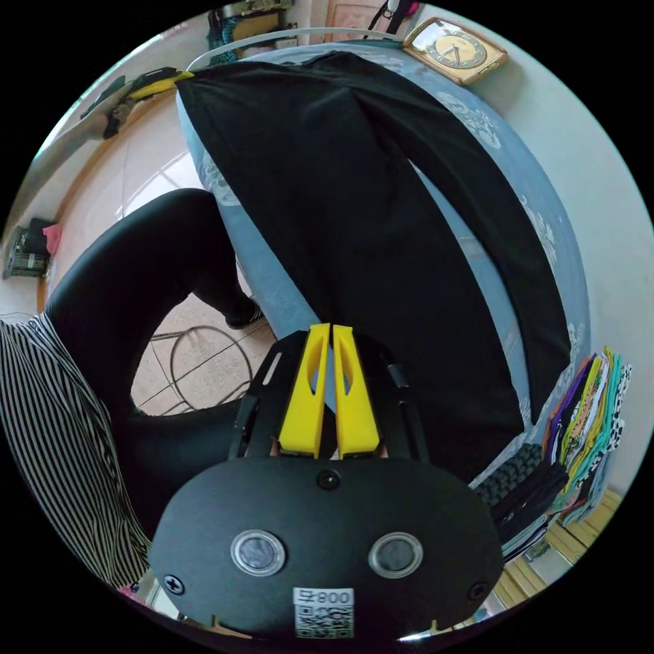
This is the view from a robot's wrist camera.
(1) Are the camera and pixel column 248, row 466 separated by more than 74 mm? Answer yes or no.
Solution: no
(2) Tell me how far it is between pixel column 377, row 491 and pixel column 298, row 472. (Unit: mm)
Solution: 23 mm
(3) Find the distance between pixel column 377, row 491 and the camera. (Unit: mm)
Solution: 41 mm
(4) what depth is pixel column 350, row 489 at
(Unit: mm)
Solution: 42 mm
